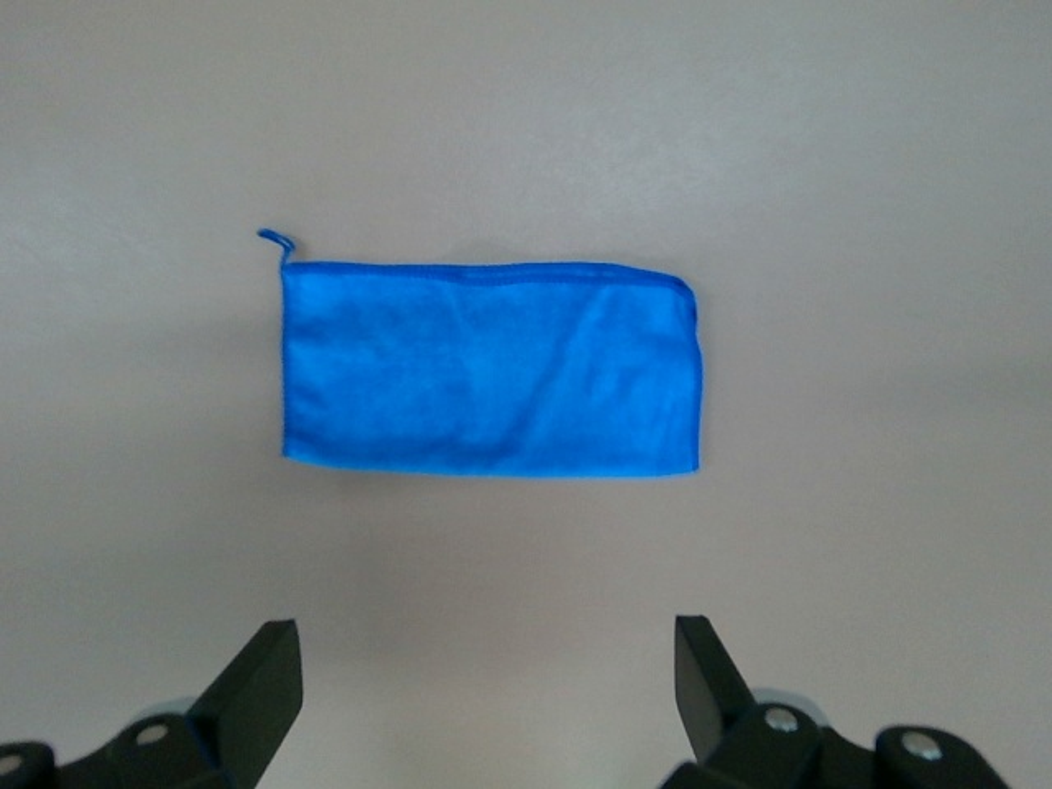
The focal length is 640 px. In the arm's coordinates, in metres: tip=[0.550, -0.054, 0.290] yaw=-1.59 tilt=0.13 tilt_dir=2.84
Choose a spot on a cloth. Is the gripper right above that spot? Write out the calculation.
Cloth: pixel (520, 369)
Where the gripper would land: (525, 384)
Offset right in the image ~ -0.004 m
Offset up in the image ~ 0.011 m
Image right, in the arm's axes = (cos(yaw), sin(yaw)) = (cos(-1.59), sin(-1.59)) = (-0.019, -1.000)
Image up, in the arm's axes = (-sin(yaw), cos(yaw)) = (1.000, -0.019)
Move = offset right * image right + offset up * image up = -0.004 * (-0.019, -1.000) + 0.011 * (1.000, -0.019) = (0.011, 0.004) m
Goal = tip + move = (0.550, -0.054) + (0.011, 0.004) = (0.561, -0.050) m
Distance to move = sqrt(0.011**2 + 0.004**2) = 0.012 m
Lined up (within 0.02 m)? 0.012 < 0.02, so yes
